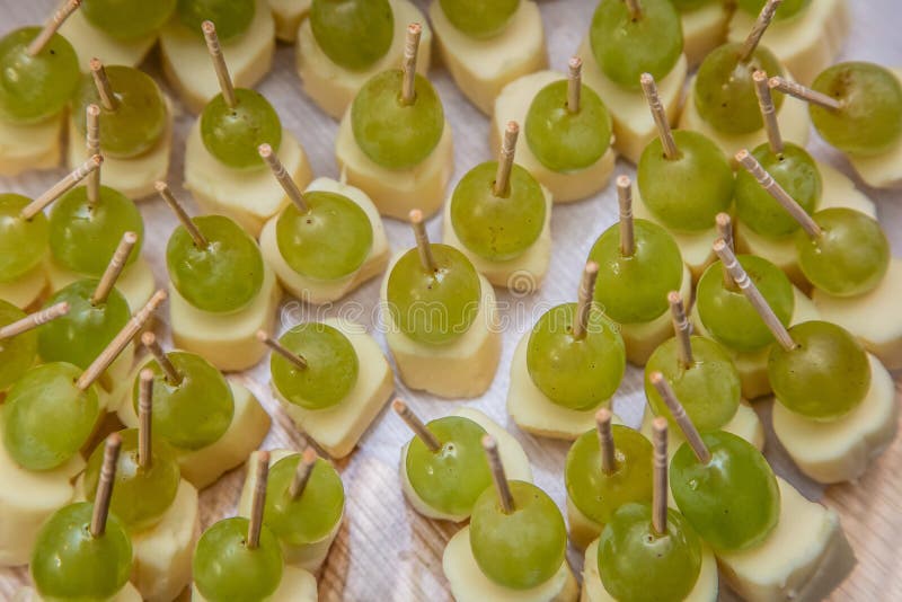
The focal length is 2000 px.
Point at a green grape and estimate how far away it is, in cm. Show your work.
Position in the image: (726, 492)
Edge pixels: (687, 443), (761, 540)
Size in the image = √((761 − 687)² + (540 − 443)²) = 122 px
Physical size ≈ 2.4 cm
Depth = focal length × physical size / size in the image = 2000 × 2.4 / 122 = 39.3 cm
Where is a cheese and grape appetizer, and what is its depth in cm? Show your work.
Position in the image: (566, 368)
Edge pixels: (539, 433), (598, 266)
Size in the image = √((598 − 539)² + (433 − 266)²) = 177 px
Physical size ≈ 3.7 cm
Depth = focal length × physical size / size in the image = 2000 × 3.7 / 177 = 41.8 cm
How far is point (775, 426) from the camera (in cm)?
42.6
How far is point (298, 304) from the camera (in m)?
0.450
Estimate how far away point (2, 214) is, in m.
0.425
